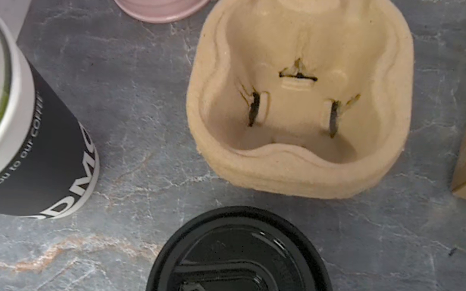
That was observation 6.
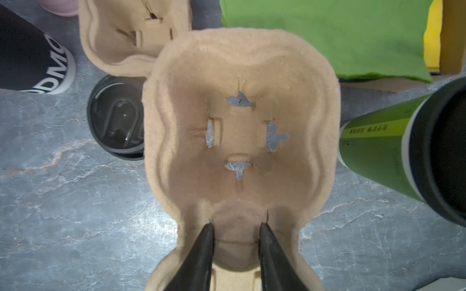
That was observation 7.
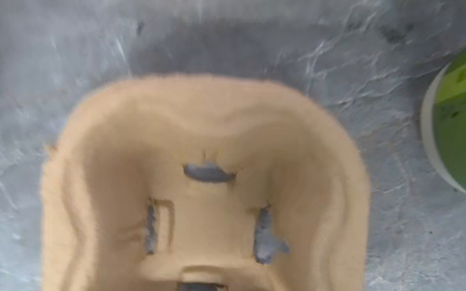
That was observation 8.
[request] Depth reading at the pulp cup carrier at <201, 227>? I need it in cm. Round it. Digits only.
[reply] 17
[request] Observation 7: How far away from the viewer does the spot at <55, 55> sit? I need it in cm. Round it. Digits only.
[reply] 18
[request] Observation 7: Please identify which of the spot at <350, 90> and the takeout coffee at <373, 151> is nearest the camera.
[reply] takeout coffee at <373, 151>
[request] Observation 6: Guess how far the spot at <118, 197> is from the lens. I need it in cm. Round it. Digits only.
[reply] 26
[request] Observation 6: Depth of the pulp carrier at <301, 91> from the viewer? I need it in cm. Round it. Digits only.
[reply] 25
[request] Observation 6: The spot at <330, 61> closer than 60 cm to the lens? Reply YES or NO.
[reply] YES
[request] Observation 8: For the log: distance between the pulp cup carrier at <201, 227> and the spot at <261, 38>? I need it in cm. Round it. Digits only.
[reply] 8
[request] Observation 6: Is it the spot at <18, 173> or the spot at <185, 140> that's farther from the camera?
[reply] spot at <185, 140>
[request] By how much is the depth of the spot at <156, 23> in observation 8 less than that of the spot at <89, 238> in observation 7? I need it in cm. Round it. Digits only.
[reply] 3
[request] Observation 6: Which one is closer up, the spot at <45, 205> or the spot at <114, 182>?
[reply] spot at <45, 205>
